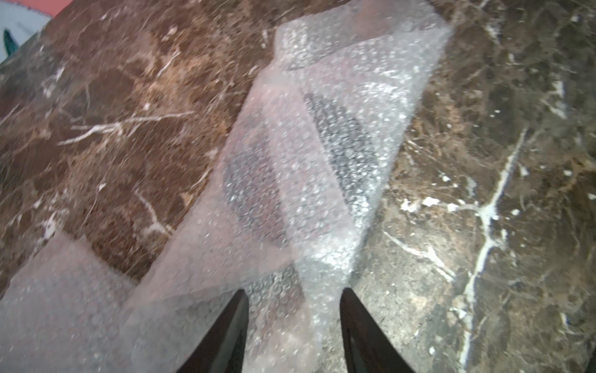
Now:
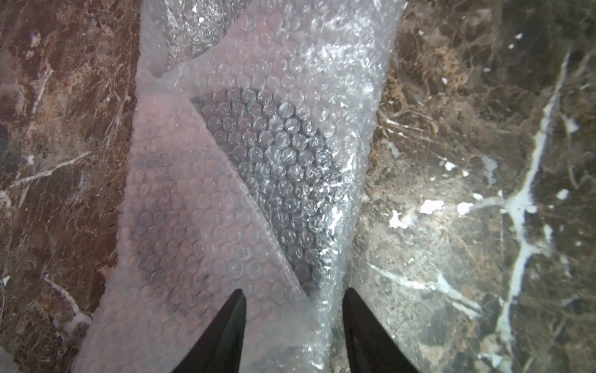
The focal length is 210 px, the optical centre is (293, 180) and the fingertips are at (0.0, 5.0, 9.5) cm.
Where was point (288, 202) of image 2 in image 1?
[342, 169]
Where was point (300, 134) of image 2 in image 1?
[356, 130]
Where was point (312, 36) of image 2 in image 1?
[375, 76]
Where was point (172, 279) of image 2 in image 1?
[250, 205]
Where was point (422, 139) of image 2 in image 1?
[430, 157]
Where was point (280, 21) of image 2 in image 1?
[357, 64]
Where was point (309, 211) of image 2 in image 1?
[355, 178]
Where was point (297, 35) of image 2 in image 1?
[366, 74]
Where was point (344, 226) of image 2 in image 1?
[374, 194]
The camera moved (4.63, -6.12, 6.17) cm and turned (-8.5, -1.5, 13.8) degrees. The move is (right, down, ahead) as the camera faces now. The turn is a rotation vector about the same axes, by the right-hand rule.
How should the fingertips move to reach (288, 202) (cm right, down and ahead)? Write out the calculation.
In image 1: (342, 169)
Lens distortion: small
Corrected for the turn = (342, 169) rotated by (8.5, 1.5, -13.8) degrees = (341, 125)
Parallax in y = 125 - 202 = -77 px
Pixels from centre = 125 - 180 = -55 px
Depth = (focal length * move down - pixels from centre * move ahead) / parallax = (210 * (-6.12) - (-55) * 6.17) / (-77) = (-1285.2 - (-339.35)) / (-77) = -945.85 / (-77) = 12.3 cm
Right of the camera = (x - centre x) * depth / focal length = (288 - 293) * 12.3 / 210 = -0.3 cm
Down from the camera = (y - centre y) * depth / focal length = (202 - 180) * 12.3 / 210 = 1.3 cm
From the fingertips = (right, down, depth) - fingertips = (-0.3, 1.3, 12.3) - (0.0, 5.0, 9.5) = (-0.3, -3.7, 2.8) cm
Between the fingers? no
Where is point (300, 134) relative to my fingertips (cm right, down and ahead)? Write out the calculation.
In image 1: (356, 130)
Lens distortion: small
Corrected for the turn = (356, 130) rotated by (8.5, 1.5, -13.8) degrees = (347, 80)
Parallax in y = 80 - 134 = -54 px
Pixels from centre = 80 - 180 = -100 px
Depth = (focal length * move down - pixels from centre * move ahead) / parallax = (210 * (-6.12) - (-100) * 6.17) / (-54) = (-1285.2 - (-617)) / (-54) = -668.2 / (-54) = 12.4 cm
Right of the camera = (x - centre x) * depth / focal length = (300 - 293) * 12.4 / 210 = 0.4 cm
Down from the camera = (y - centre y) * depth / focal length = (134 - 180) * 12.4 / 210 = -2.7 cm
From the fingertips = (right, down, depth) - fingertips = (0.4, -2.7, 12.4) - (0.0, 5.0, 9.5) = (0.4, -7.7, 2.9) cm
Between the fingers? no
